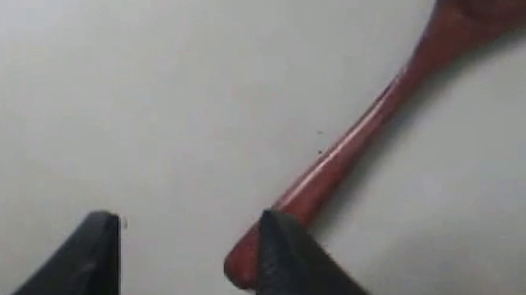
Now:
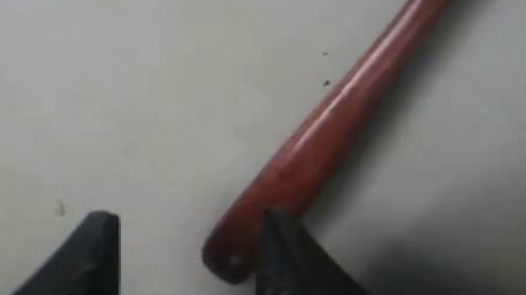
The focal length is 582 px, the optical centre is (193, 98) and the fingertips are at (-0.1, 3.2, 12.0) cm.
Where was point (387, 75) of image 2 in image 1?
[359, 148]
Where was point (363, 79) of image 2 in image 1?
[342, 150]
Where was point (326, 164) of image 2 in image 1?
[316, 204]
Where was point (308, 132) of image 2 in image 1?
[305, 181]
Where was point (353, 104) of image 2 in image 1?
[335, 166]
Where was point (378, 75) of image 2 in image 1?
[353, 147]
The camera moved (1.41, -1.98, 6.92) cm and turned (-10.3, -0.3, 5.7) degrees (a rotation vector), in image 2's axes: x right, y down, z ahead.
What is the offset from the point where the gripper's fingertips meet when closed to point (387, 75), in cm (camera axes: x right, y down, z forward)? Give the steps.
In image 1: (359, 148)
Lens distortion: small
With the camera's turn undone = (359, 148) rotated by (10.3, 0.3, -5.7) degrees = (362, 26)
Disparity in y = 26 − 75 = -49 px
Pixels from centre = 26 − 98 = -72 px
Depth = (focal length × move down − pixels from centre × move ahead) ÷ disparity = (582 × (-1.98) − (-72) × 6.92) ÷ (-49) = (-1152.36 − (-498.24)) ÷ (-49) = -654.12 ÷ (-49) = 13.3 cm
Right of the camera = (x − centre x) × depth ÷ focal length = (387 − 193) × 13.3 ÷ 582 = 4.4 cm
Down from the camera = (y − centre y) × depth ÷ focal length = (75 − 98) × 13.3 ÷ 582 = -0.5 cm
From the fingertips = (right, down, depth) − fingertips = (4.4, -0.5, 13.3) − (-0.1, 3.2, 12.0) = (4.5, -3.7, 1.3) cm
Between the fingers? no
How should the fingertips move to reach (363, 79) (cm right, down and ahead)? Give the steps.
In image 1: (342, 150)
Lens distortion: small
With the camera's turn undone = (342, 150) rotated by (10.3, 0.3, -5.7) degrees = (345, 30)
Disparity in y = 30 − 79 = -49 px
Pixels from centre = 30 − 98 = -68 px
Depth = (focal length × move down − pixels from centre × move ahead) ÷ disparity = (582 × (-1.98) − (-68) × 6.92) ÷ (-49) = (-1152.36 − (-470.56)) ÷ (-49) = -681.8 ÷ (-49) = 13.9 cm
Right of the camera = (x − centre x) × depth ÷ focal length = (363 − 193) × 13.9 ÷ 582 = 4.1 cm
Down from the camera = (y − centre y) × depth ÷ focal length = (79 − 98) × 13.9 ÷ 582 = -0.5 cm
From the fingertips = (right, down, depth) − fingertips = (4.1, -0.5, 13.9) − (-0.1, 3.2, 12.0) = (4.2, -3.7, 1.9) cm
Between the fingers? no
